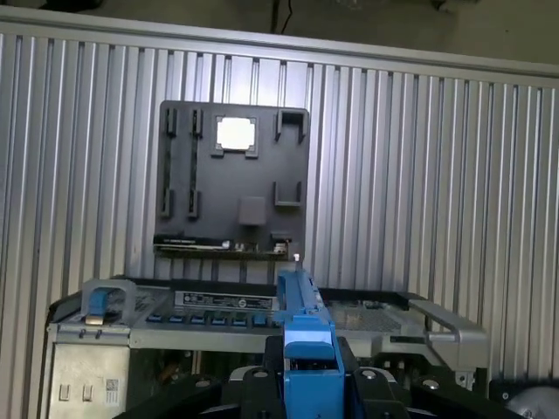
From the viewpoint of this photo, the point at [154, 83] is 475mm away.
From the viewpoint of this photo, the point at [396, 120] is 506mm away.
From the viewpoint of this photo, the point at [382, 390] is 90mm away.
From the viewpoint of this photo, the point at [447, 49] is 1413mm away.
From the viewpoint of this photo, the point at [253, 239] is 469mm away.
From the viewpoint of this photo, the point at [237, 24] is 1329mm away.
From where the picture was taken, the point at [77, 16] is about 464mm away.
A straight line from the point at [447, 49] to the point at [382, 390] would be 1655mm long.
